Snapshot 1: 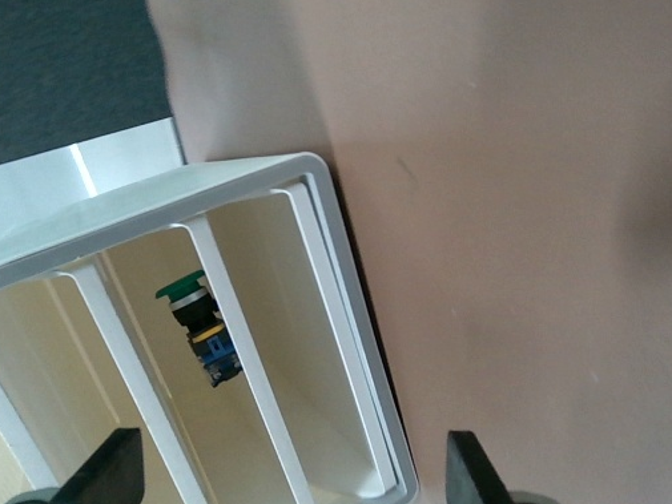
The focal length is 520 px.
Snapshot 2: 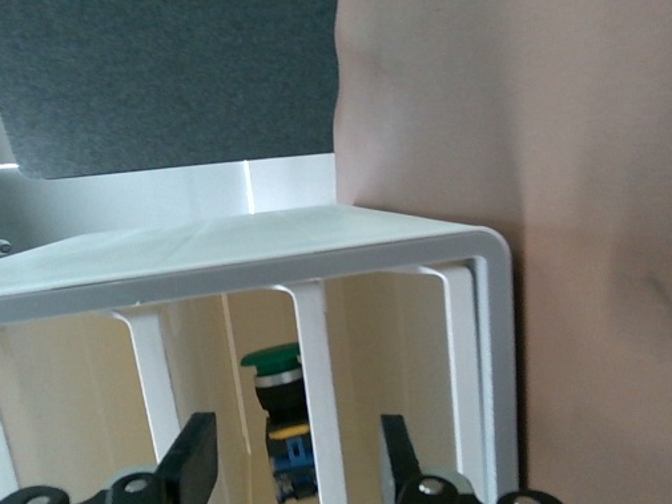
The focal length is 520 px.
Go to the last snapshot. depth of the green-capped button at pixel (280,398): 0.264 m
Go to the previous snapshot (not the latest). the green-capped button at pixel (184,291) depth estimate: 0.348 m
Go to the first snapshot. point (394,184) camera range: 0.274 m
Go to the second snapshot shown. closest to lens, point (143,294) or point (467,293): point (143,294)
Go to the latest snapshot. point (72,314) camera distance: 0.195 m
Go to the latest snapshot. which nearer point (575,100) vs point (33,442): point (575,100)
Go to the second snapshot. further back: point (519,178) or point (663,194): point (519,178)
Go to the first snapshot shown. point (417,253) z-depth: 0.280 m
